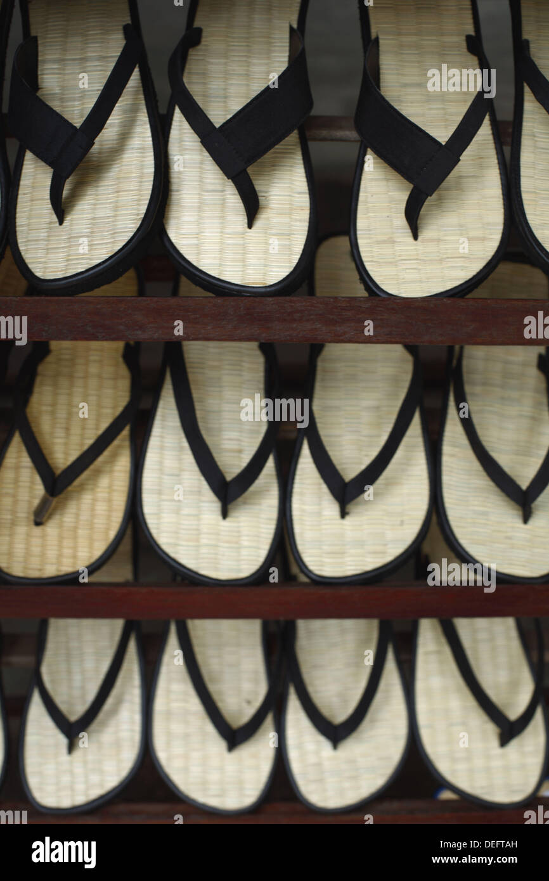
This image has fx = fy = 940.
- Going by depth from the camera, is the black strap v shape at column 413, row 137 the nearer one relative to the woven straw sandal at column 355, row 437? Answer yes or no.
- yes
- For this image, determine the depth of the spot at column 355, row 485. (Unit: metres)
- It's roughly 0.646 m from the lens.
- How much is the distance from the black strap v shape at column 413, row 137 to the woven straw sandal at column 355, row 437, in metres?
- My estimate is 0.211 m.
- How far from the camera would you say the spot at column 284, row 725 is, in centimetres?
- Roughly 69.5 cm.
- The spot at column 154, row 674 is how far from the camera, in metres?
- The depth is 0.705 m.
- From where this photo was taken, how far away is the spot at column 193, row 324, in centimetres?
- It's 53.2 cm away.
